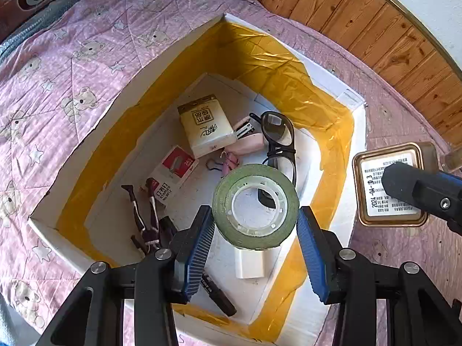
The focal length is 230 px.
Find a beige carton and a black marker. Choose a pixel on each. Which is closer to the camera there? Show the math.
Beige carton: at (206, 125), depth ≈ 26.0 cm
Black marker: at (220, 298), depth ≈ 20.6 cm
Compare the depths: 20.6 < 26.0
Closer: black marker
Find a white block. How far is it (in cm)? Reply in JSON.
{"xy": [251, 263], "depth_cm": 22.8}
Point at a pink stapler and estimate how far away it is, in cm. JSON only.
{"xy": [250, 141], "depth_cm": 29.2}
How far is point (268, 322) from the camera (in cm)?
18.4
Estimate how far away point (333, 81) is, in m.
0.269
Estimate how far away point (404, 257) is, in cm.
33.2
